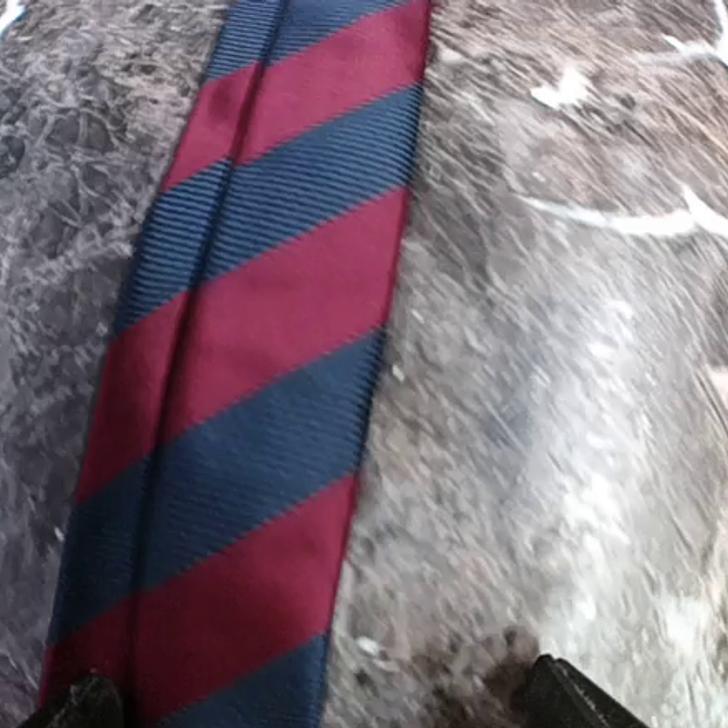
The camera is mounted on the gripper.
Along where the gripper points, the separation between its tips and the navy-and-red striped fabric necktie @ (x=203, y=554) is 1.5 cm.
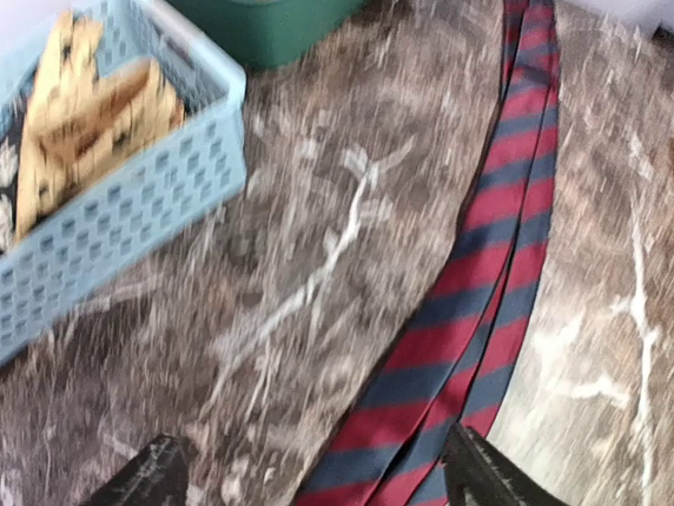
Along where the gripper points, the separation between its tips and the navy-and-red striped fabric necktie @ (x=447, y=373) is 9.5 cm.
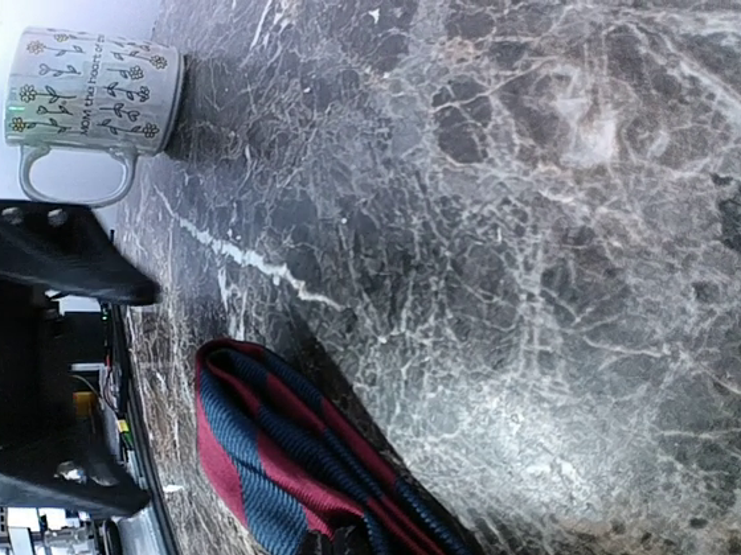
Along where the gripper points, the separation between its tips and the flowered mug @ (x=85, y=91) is 20.8 cm.
